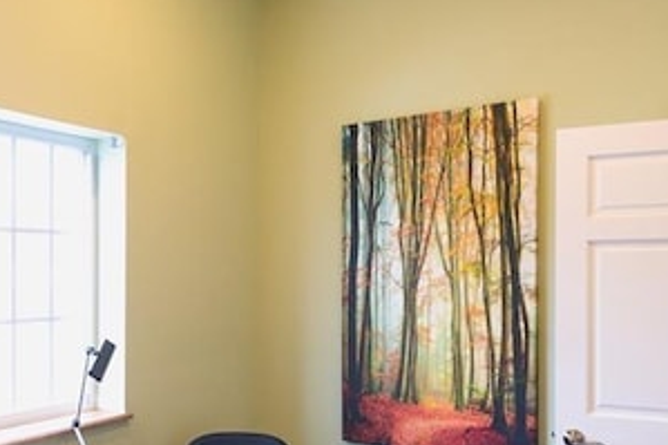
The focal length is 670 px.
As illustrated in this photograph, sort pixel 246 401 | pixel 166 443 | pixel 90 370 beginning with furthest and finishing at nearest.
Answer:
pixel 246 401
pixel 166 443
pixel 90 370

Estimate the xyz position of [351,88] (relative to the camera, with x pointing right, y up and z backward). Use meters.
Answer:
(0.06, 0.63, -3.32)

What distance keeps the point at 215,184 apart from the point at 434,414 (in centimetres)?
145

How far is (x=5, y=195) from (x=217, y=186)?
1.06 m

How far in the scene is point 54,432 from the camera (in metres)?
2.29

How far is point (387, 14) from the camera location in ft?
10.7

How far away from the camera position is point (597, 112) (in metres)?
2.83

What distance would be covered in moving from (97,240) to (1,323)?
0.54 m

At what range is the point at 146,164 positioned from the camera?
281 centimetres

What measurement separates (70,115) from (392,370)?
176cm

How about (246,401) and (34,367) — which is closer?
(34,367)

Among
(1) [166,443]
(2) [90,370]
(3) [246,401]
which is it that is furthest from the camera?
(3) [246,401]

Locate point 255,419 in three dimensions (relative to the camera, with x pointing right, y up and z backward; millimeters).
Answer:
(-414, -1024, -3410)

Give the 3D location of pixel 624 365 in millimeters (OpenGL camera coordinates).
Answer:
(1015, -519, -2539)

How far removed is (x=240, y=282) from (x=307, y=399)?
0.67 meters

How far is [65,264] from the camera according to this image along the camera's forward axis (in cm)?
264

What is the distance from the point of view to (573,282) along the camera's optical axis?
2.63 meters

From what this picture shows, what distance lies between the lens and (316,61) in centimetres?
342

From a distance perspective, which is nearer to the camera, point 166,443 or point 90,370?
point 90,370

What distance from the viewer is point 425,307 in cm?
302

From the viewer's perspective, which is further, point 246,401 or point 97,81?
point 246,401

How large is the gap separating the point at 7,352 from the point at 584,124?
239 cm

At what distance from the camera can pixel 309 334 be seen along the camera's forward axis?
3.32m
